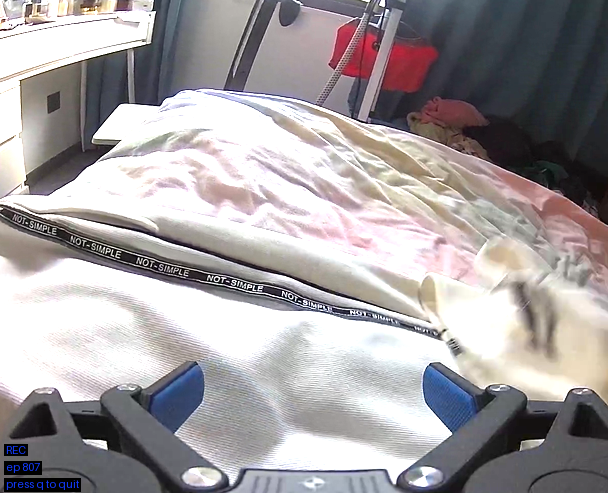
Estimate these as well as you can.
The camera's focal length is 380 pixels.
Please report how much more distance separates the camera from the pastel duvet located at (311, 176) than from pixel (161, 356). about 28.6 centimetres
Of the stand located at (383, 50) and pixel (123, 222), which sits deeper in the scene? the stand located at (383, 50)
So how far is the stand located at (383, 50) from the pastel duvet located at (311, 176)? about 78.3 centimetres
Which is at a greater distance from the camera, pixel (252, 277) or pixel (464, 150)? pixel (464, 150)
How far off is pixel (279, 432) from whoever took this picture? about 17.4 centimetres
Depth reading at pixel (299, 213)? about 38.3 centimetres
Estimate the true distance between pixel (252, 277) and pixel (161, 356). about 10.8 centimetres
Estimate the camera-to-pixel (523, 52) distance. about 132.0 centimetres
